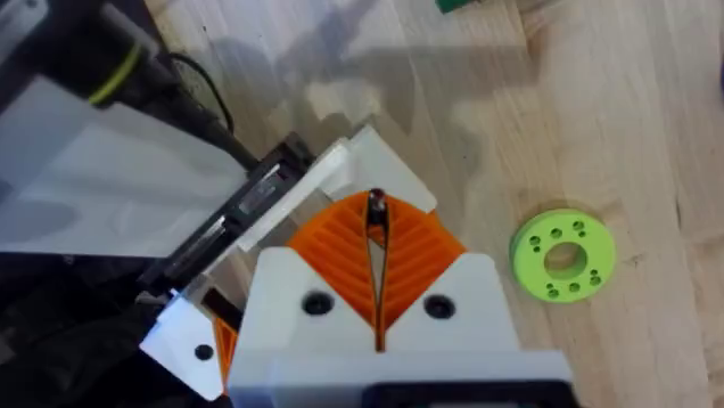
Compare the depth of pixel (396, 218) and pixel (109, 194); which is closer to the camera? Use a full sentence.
Of pixel (109, 194) and pixel (396, 218), the one nearer the lens is pixel (109, 194).
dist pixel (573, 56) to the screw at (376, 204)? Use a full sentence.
The real-world distance between pixel (573, 56) and the screw at (376, 204) is approximately 255 mm.
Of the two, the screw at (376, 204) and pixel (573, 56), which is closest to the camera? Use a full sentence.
When the screw at (376, 204) and pixel (573, 56) are compared by distance to the camera, the closer is the screw at (376, 204).
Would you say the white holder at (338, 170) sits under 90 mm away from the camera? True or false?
False
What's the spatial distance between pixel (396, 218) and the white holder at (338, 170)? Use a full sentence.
A string stretched from pixel (396, 218) to the white holder at (338, 170) would measure 40 mm.
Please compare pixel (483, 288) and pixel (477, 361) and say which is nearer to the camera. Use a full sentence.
From the camera's viewpoint, the closer of pixel (483, 288) and pixel (477, 361) is pixel (477, 361).
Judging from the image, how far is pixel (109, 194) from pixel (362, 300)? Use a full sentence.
A straight line from pixel (109, 194) to pixel (362, 300) would be 93 mm long.
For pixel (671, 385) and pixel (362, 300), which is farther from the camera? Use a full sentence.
Given pixel (671, 385) and pixel (362, 300), the farther one from the lens is pixel (671, 385).
